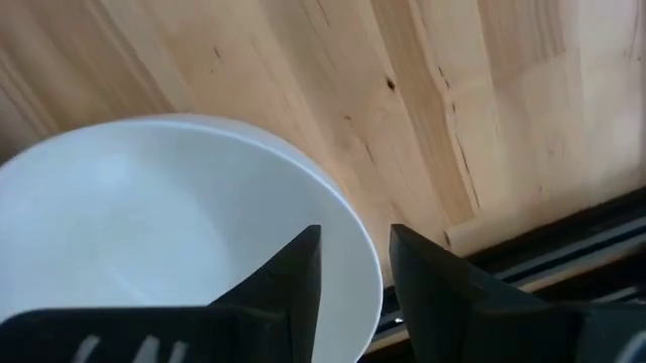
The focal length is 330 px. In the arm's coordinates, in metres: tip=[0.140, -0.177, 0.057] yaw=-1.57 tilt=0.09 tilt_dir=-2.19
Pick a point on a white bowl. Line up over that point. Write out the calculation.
White bowl: pixel (151, 222)
Where the gripper would land: (339, 164)
Offset right in the image ≈ -0.100 m
Offset up in the image ≈ -0.028 m
Image right, in the arm's axes = (cos(yaw), sin(yaw)) = (cos(-1.57), sin(-1.57)) = (0.001, -1.000)
Image up, in the arm's axes = (-sin(yaw), cos(yaw)) = (1.000, 0.001)
Move = offset right × image right + offset up × image up = -0.100 × (0.001, -1.000) + (-0.028) × (1.000, 0.001) = (-0.028, 0.100) m
New position = tip + move = (0.140, -0.177) + (-0.028, 0.100) = (0.112, -0.077) m
Distance to move = √((-0.028)² + 0.100²) = 0.104 m
Lined up before the move (within 0.02 m)? 0.104 ≥ 0.02, so no
